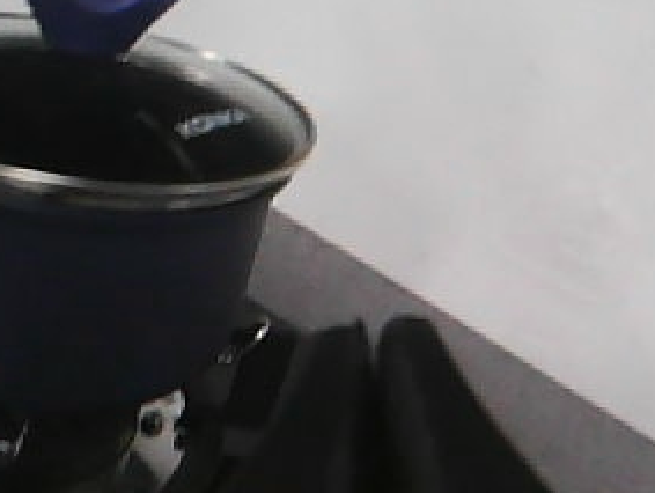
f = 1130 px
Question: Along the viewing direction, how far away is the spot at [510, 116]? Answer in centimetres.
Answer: 59.4 cm

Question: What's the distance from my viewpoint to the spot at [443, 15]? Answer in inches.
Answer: 23.7 in

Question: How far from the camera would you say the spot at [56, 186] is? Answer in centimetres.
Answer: 33.3 cm

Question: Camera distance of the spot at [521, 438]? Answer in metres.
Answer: 0.553 m

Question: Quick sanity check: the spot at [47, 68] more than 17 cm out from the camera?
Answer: yes

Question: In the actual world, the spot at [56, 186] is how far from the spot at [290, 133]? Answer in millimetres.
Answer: 105 mm

